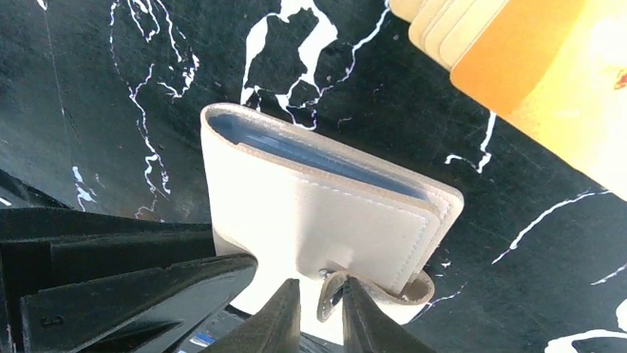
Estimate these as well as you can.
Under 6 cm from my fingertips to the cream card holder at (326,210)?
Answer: yes
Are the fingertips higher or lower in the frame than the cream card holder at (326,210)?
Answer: lower
